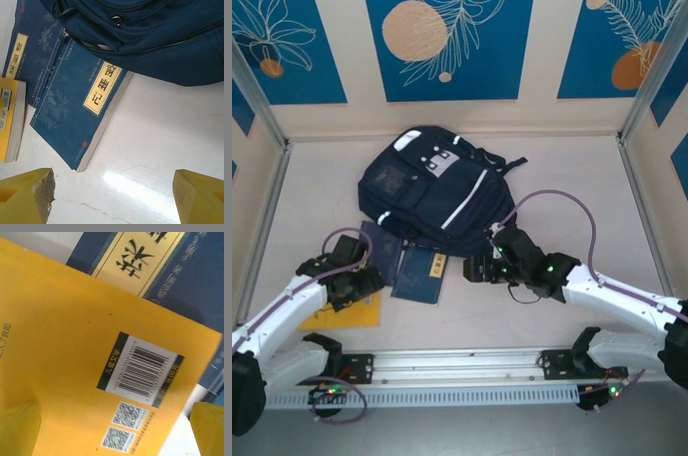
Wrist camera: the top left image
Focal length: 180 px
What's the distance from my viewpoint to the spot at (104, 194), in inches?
around 8.7 in
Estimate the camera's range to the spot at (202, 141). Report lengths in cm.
around 17.4 cm
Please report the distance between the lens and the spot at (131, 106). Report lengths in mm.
around 216 mm
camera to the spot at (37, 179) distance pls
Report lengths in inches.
around 3.0 in
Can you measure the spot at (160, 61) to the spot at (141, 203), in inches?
around 5.8 in
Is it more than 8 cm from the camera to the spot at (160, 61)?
yes
